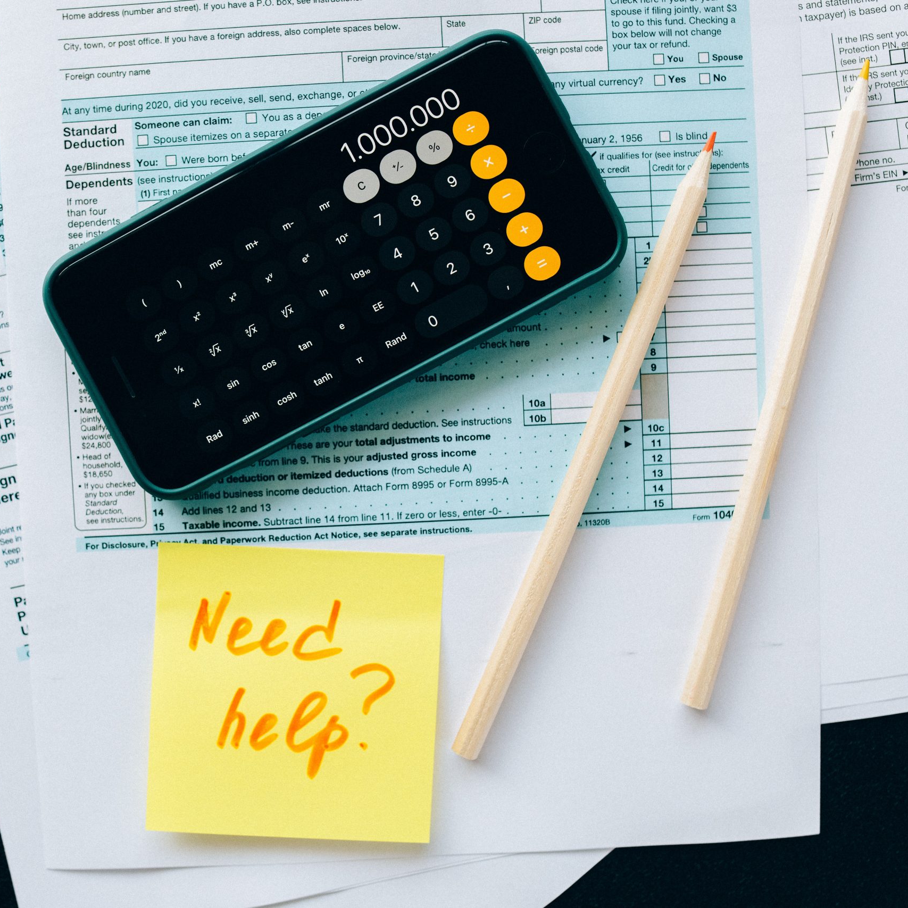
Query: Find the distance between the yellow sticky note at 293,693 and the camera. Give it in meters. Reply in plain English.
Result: Measured from the camera, the yellow sticky note at 293,693 is 0.275 m away.
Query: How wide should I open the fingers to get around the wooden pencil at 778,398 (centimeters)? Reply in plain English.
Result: For the wooden pencil at 778,398, the width is 0.6 cm.
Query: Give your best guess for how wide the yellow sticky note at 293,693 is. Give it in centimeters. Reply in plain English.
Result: The physical width of the yellow sticky note at 293,693 comes out to 7.7 cm.
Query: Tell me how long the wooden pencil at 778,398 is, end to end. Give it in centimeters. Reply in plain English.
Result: The maximum extent of the wooden pencil at 778,398 is roughly 17.5 cm.
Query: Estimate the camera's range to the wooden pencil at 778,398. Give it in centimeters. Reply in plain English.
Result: The estimated depth of the wooden pencil at 778,398 from the camera is 27.4 cm.
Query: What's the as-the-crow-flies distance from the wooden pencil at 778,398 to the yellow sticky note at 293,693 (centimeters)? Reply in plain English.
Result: The wooden pencil at 778,398 and the yellow sticky note at 293,693 sit about 14.9 cm from each other.
